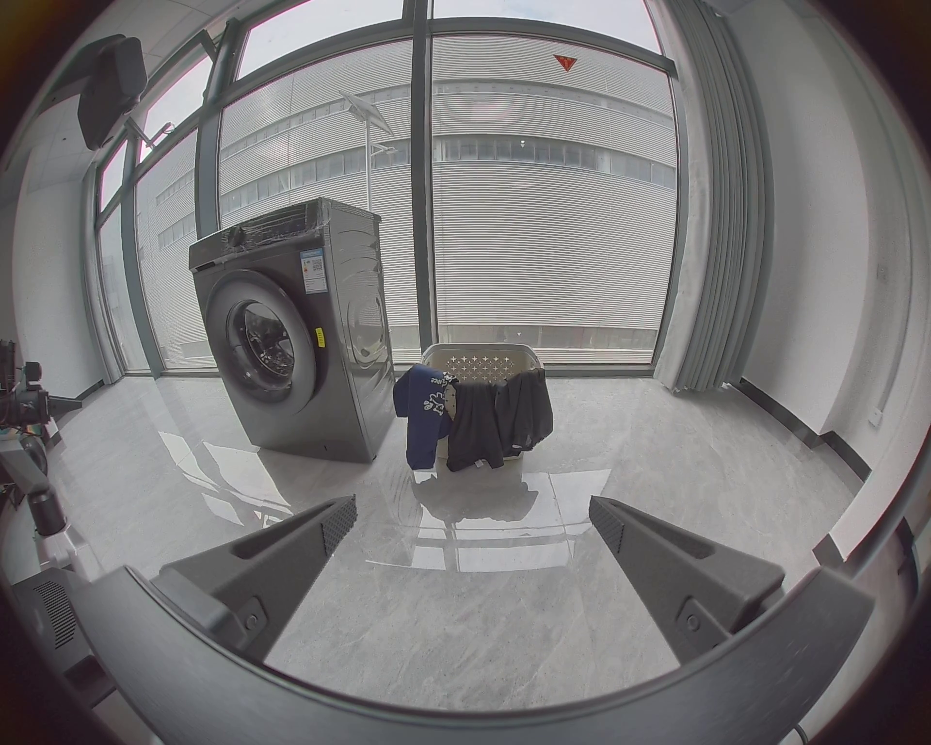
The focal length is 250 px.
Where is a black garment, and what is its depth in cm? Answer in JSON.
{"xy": [521, 399], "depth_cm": 70.1}
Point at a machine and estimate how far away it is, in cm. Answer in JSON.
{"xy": [289, 285], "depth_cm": 56.7}
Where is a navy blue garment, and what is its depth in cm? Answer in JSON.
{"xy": [418, 392], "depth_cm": 71.3}
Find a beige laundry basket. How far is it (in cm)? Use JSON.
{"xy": [492, 363], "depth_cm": 96.0}
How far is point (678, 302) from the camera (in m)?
1.114
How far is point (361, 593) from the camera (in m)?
0.451
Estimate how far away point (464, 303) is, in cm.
138.4
